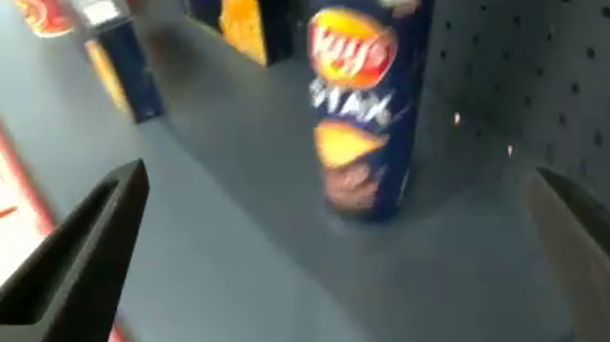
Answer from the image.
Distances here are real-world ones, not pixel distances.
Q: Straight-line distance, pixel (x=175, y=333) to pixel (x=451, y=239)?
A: 21.4 cm
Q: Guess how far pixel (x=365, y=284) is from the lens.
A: 35.7 cm
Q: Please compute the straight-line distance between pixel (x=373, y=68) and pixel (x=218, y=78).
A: 30.2 cm
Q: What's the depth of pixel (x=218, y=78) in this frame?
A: 54.0 cm
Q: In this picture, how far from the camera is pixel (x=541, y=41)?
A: 30.8 cm
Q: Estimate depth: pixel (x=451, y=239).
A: 37.9 cm
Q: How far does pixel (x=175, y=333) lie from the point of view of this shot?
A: 34.4 cm
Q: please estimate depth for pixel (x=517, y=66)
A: 33.2 cm
